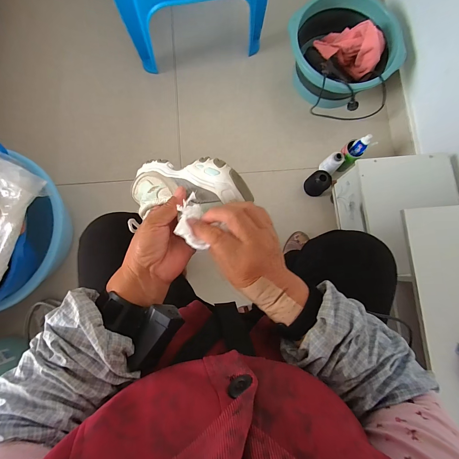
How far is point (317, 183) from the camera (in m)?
0.873
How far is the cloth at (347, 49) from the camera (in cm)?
89.6
